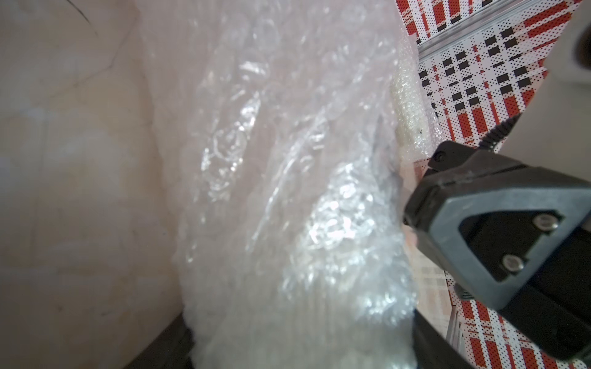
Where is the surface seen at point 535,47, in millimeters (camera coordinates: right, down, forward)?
(600, -323, 523)

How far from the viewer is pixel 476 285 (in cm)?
9.5

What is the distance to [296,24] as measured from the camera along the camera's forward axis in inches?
2.00

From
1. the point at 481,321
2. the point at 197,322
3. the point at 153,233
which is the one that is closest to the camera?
the point at 197,322

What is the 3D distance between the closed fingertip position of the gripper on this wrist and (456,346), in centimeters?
67.5

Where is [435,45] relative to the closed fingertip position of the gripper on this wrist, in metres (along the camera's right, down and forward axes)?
(0.427, -0.452, 0.552)

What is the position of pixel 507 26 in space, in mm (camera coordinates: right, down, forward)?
(562, -394, 556)

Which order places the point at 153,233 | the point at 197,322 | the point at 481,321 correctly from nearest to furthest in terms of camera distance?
the point at 197,322
the point at 153,233
the point at 481,321

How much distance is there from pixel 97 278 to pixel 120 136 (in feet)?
0.161

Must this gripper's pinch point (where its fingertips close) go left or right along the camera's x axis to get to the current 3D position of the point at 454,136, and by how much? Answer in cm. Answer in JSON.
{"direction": "right", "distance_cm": 47.1}

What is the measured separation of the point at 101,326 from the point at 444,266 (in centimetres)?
14.5

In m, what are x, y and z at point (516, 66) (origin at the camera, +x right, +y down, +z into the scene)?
(0.573, -0.287, 0.544)

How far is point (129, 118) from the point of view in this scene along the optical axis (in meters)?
0.085

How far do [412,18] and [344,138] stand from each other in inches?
28.99

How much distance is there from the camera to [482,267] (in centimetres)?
9.2

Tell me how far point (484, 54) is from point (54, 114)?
85.9cm

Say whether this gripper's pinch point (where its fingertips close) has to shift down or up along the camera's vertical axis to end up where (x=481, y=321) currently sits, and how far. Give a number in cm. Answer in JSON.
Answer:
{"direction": "down", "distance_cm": 29.9}

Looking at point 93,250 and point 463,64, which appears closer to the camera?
point 93,250

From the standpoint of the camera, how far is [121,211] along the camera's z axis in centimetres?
7.8

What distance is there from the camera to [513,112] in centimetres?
54.4

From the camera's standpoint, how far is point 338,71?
0.053 meters

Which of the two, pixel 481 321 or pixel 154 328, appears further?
pixel 481 321

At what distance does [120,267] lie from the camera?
7.5 cm

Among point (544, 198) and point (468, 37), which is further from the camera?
point (468, 37)

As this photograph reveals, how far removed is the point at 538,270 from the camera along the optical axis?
9.7 centimetres

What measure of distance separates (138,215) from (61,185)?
2.3 centimetres
